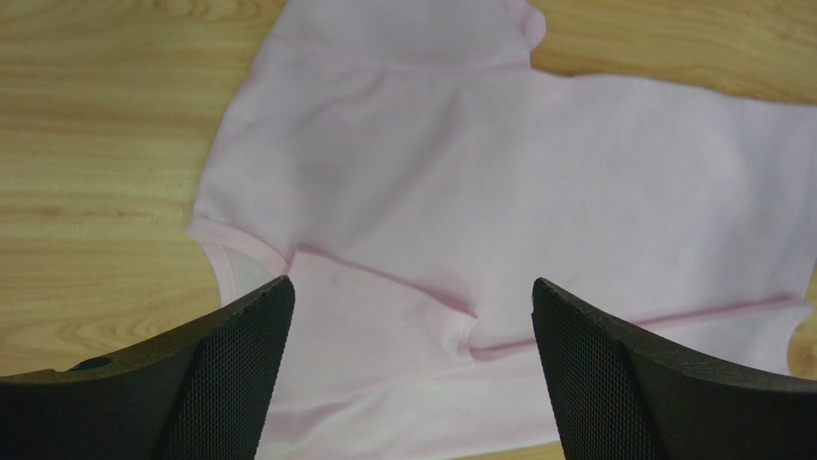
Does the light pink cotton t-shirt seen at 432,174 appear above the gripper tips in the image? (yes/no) yes
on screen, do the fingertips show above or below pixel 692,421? above
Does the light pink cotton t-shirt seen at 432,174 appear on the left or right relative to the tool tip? right
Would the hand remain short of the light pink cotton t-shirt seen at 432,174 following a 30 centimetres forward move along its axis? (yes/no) no
